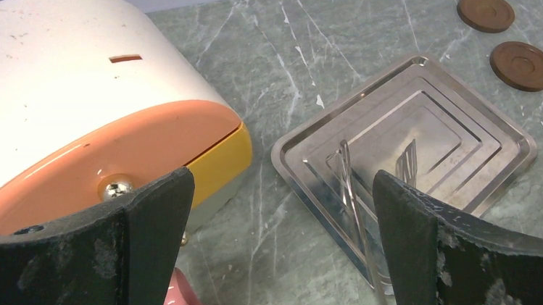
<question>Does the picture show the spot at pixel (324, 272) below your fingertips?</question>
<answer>yes</answer>
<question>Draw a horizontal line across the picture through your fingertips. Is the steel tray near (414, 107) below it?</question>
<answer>no</answer>
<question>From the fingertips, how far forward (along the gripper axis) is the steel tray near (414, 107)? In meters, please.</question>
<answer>0.282 m</answer>
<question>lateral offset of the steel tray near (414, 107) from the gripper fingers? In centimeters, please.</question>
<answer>19.9 cm right</answer>
